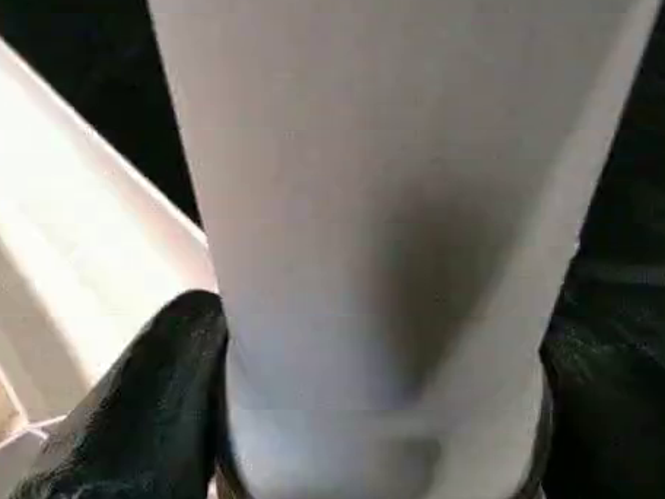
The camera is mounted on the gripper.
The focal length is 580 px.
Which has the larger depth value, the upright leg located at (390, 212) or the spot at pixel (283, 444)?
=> The spot at pixel (283, 444).
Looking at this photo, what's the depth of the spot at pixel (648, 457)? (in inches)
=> 2.6 inches.
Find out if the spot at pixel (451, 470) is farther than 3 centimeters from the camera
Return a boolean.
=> True
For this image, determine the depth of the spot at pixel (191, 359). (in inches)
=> 3.1 inches.
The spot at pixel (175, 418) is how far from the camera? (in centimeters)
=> 7.0 centimeters.
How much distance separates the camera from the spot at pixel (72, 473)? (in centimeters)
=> 6.1 centimeters.
